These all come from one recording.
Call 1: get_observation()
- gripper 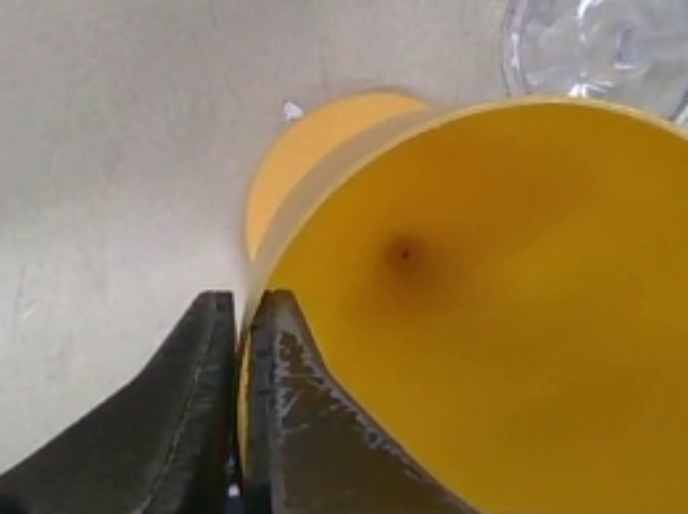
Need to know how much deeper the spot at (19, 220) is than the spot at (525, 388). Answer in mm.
The spot at (19, 220) sits 96 mm further back.

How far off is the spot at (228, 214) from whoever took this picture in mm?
It's 304 mm away.

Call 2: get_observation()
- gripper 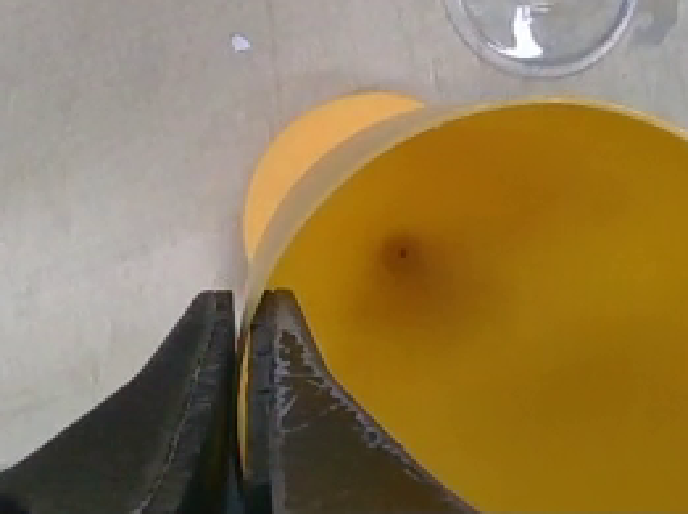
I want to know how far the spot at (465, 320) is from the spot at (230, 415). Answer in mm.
The distance is about 110 mm.

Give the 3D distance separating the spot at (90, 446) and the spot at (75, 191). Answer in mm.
Roughly 226 mm.

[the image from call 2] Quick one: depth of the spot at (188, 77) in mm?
It's 307 mm away.

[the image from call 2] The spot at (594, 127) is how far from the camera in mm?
That's 147 mm.

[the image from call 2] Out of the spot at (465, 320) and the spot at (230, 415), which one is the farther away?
I'd go with the spot at (465, 320).

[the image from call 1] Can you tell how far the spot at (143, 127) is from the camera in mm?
294 mm.

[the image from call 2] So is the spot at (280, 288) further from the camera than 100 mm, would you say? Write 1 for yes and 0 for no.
1

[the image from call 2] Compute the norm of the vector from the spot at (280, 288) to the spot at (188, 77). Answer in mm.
That's roughly 180 mm.

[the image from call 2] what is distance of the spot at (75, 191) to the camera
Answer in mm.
It's 305 mm away.

